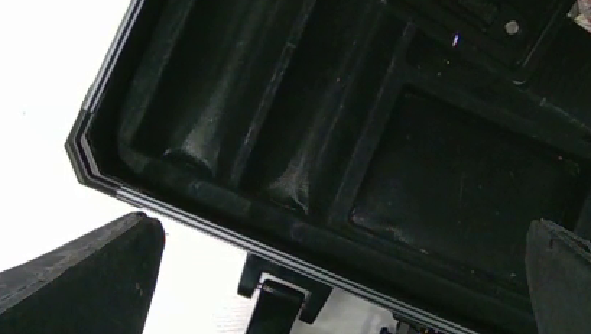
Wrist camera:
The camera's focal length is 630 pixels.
<question>In this picture, how far from the camera is point x=166, y=151? Roughly is fine. Say it as you would aloud.</question>
<answer>two hundred eighty-four millimetres</answer>
<question>Work out how far point x=390, y=326 is from the camera's viewpoint. Roughly is fine. Say it as you would aloud.</question>
<answer>two hundred eighty-one millimetres</answer>
<question>What's the distance to point x=412, y=326 from the camera position? Roughly is fine. Say it as you would aloud.</question>
<answer>two hundred forty-nine millimetres</answer>
<question>Give me the range from the camera to point x=356, y=206. Roughly is fine. Say it as you would aloud.</question>
<answer>two hundred eighty-three millimetres</answer>
<question>I'd like the distance from the camera to point x=386, y=284. Roughly is fine. Say it as you would aloud.</question>
<answer>two hundred fifty-one millimetres</answer>
